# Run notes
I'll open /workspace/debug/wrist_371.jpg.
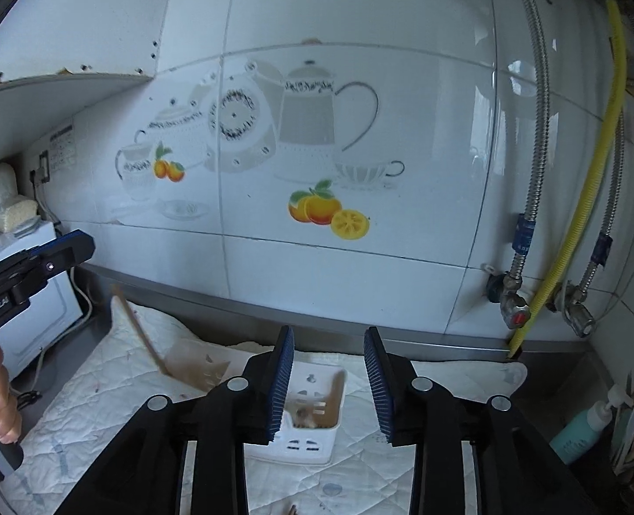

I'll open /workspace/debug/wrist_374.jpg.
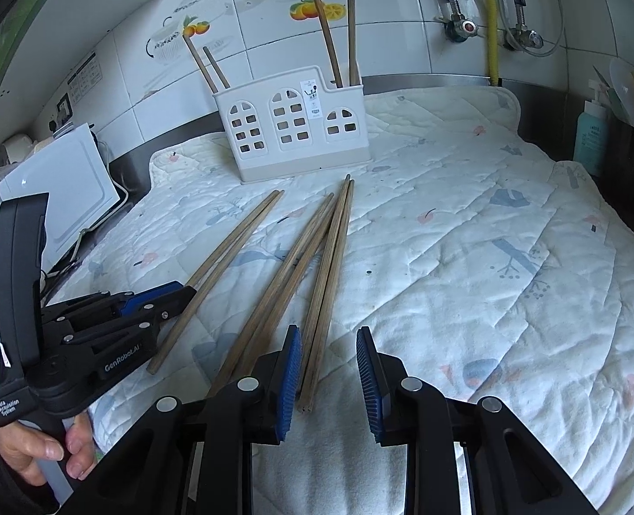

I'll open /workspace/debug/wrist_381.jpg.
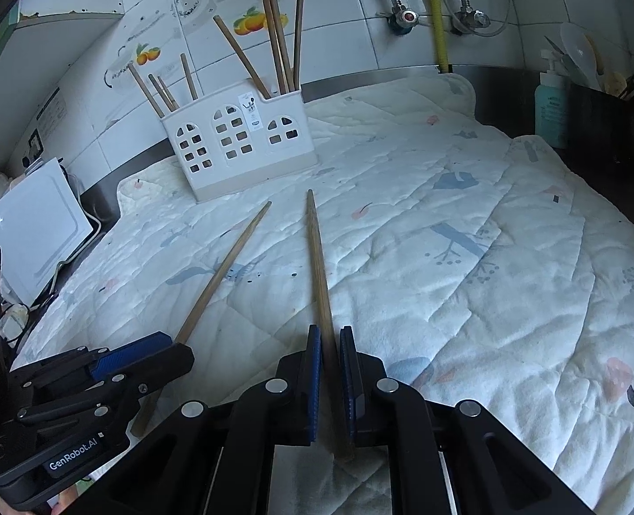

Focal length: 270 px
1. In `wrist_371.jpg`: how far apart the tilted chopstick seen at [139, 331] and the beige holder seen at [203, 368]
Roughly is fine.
28 centimetres
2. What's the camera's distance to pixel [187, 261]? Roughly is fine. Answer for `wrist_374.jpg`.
25 centimetres
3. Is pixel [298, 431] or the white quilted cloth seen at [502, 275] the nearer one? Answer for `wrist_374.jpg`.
pixel [298, 431]
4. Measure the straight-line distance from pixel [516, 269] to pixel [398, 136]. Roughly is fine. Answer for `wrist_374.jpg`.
34 centimetres
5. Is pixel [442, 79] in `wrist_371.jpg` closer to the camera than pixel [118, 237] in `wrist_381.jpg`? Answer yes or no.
yes
